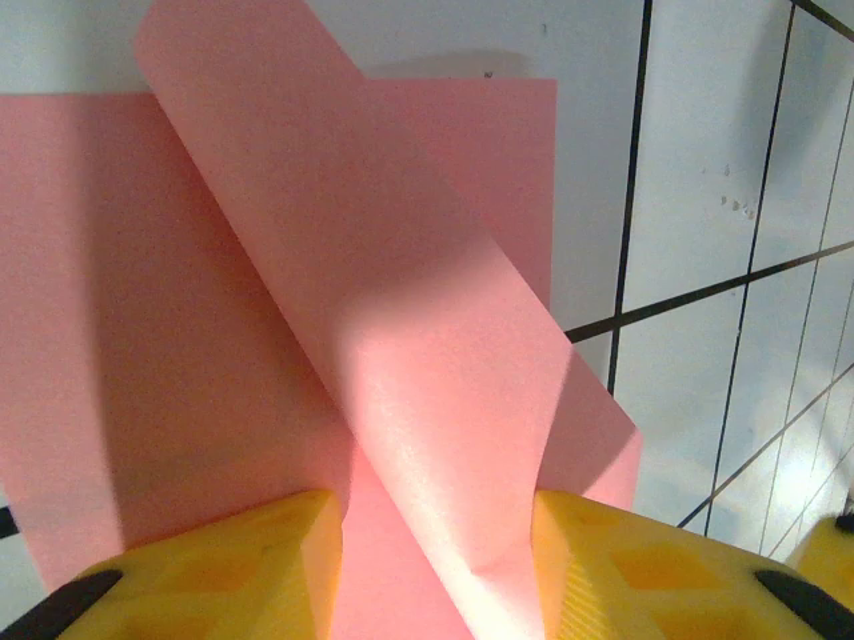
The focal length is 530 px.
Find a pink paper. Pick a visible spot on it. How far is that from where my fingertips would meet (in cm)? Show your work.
Where the fingertips would meet: at (432, 515), depth: about 9.4 cm
Pink paper: at (441, 356), depth: about 7.4 cm
Forward = object depth - fingertip depth = 7.4 - 9.4 = -2.0 cm
Right of the fingertips: about 0.1 cm
Down from the fingertips: about -2.9 cm
Straight-line distance = sqrt(forward^2 + right^2 + down^2) = sqrt((-2.0)^2 + 0.1^2 + (-2.9)^2) = 3.5 cm
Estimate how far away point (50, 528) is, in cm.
6.5
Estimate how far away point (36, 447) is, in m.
0.062
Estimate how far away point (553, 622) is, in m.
0.080
